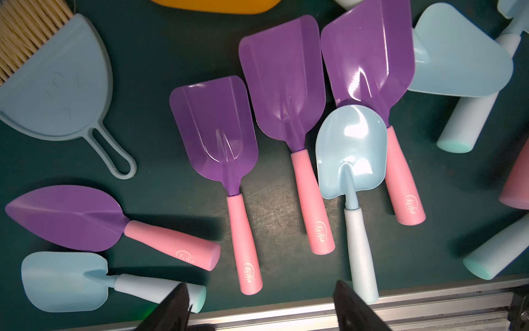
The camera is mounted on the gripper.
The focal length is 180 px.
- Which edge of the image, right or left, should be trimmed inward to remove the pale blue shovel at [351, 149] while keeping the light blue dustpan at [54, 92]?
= right
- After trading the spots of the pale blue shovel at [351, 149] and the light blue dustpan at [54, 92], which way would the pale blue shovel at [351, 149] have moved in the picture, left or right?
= left
